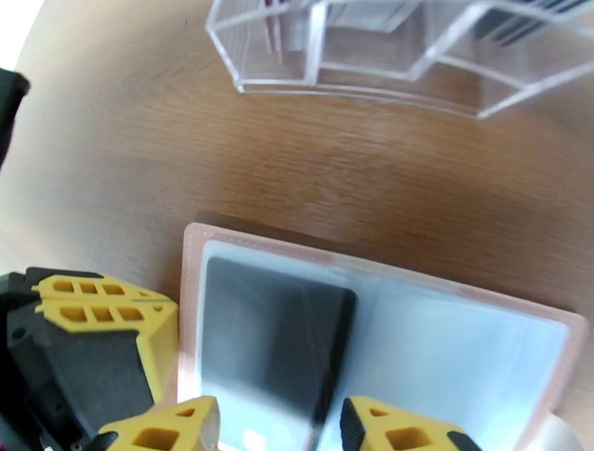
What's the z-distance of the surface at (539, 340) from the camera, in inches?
3.1 inches

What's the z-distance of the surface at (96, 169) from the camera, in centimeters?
15.1 centimeters

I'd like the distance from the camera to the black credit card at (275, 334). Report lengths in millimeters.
114 millimeters

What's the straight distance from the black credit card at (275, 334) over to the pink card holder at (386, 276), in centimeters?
4.6 centimeters

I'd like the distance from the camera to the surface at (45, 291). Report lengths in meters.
0.087 meters

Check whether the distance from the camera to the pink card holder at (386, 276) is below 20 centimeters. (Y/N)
Y

